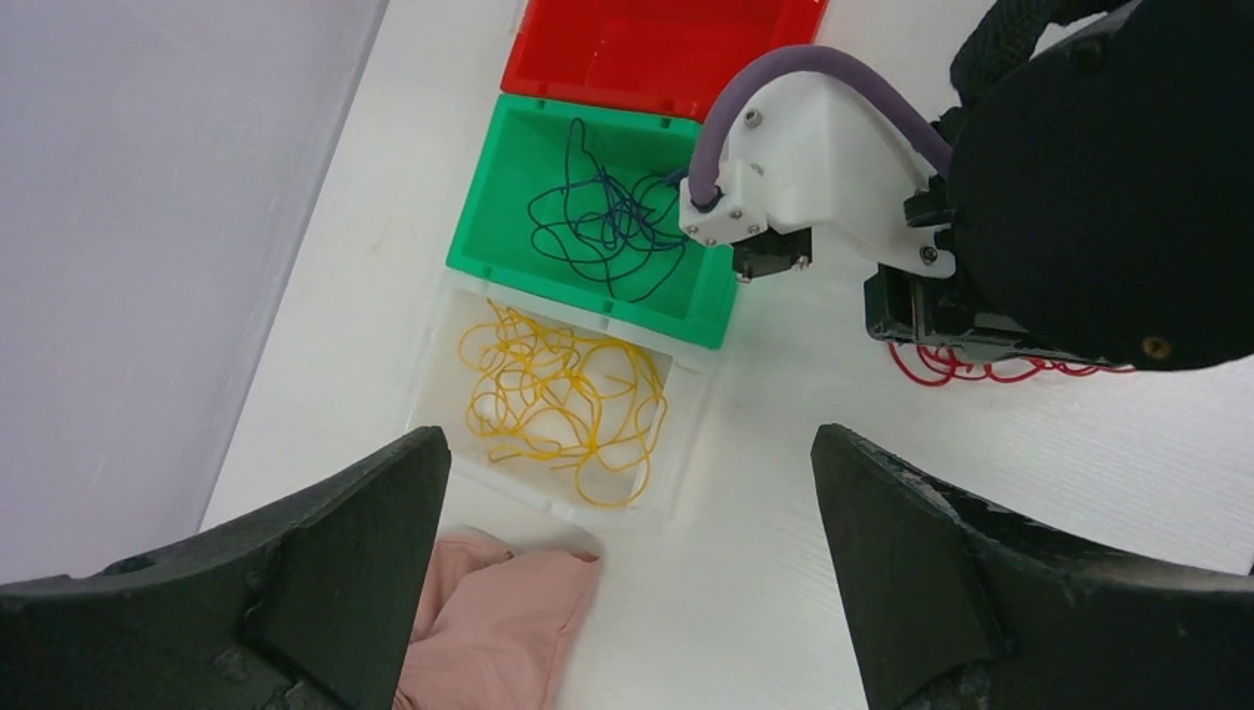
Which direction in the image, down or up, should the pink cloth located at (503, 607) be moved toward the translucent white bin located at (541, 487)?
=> up
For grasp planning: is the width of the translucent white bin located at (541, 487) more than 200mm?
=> No.
